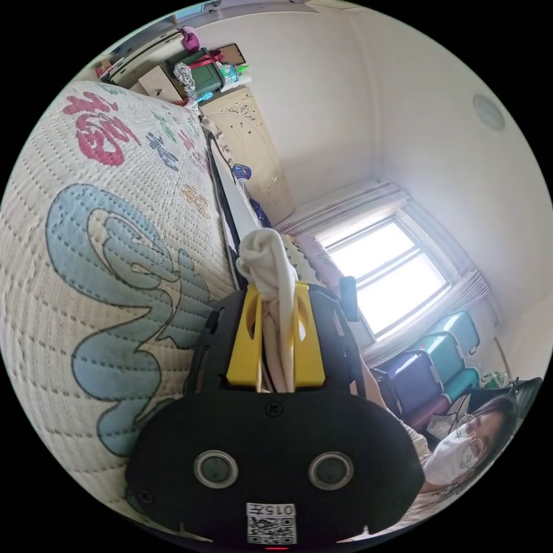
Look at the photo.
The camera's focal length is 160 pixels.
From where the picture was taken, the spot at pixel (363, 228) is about 2.96 metres away.
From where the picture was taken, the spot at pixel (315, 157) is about 2.43 metres away.
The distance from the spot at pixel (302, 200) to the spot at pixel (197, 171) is 3.30 metres.
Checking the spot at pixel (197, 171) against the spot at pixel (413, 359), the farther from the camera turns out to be the spot at pixel (413, 359).
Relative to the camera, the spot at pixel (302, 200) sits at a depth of 3.23 metres.
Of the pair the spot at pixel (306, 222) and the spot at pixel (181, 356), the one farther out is the spot at pixel (306, 222).
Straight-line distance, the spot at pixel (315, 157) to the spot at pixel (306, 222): 1.28 metres.
